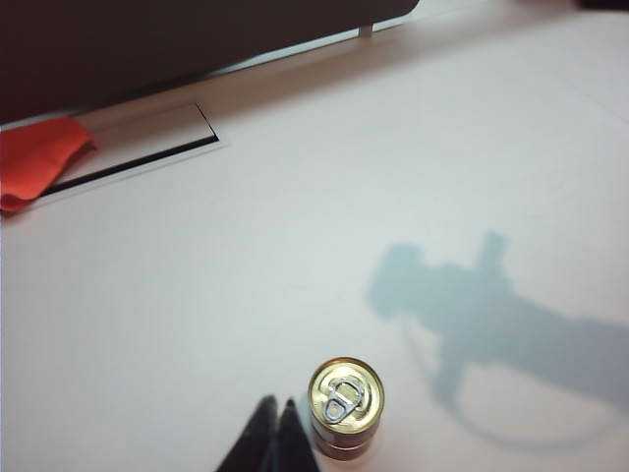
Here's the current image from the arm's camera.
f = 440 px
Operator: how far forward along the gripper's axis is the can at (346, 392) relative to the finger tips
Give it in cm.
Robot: 16.1 cm
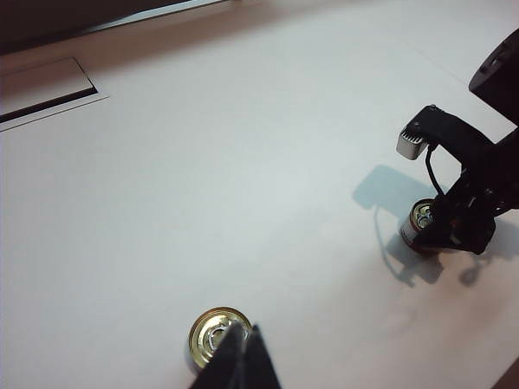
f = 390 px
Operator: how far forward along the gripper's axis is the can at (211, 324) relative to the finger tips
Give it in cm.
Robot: 16.6 cm
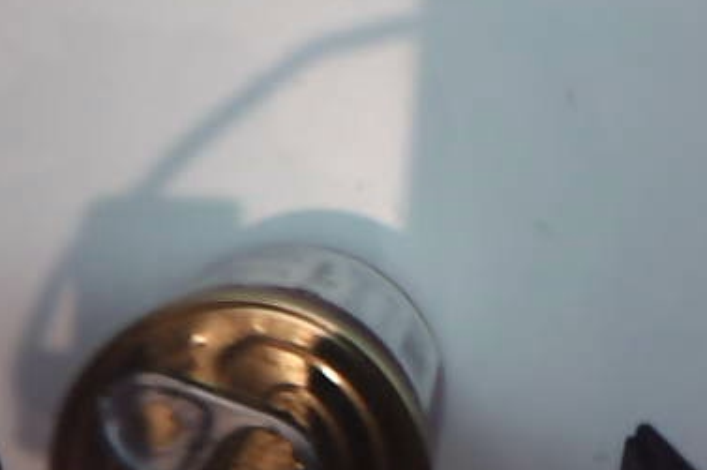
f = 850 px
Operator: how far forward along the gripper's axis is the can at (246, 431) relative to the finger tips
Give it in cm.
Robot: 1.6 cm
